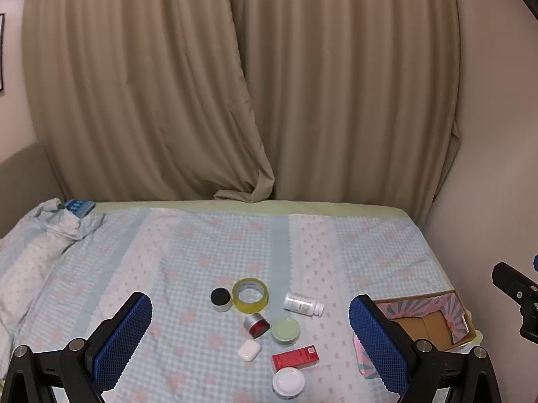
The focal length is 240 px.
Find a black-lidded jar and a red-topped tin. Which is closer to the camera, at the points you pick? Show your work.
Black-lidded jar: pixel (221, 299), depth: about 61.6 cm
Red-topped tin: pixel (256, 325), depth: about 54.5 cm
Depths: 54.5 < 61.6
Closer: red-topped tin
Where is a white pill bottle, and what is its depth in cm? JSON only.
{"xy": [303, 303], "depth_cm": 58.8}
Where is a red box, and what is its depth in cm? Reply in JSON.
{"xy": [294, 358], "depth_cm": 47.4}
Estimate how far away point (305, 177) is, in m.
1.011
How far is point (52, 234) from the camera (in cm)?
77.8
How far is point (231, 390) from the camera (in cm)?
44.3
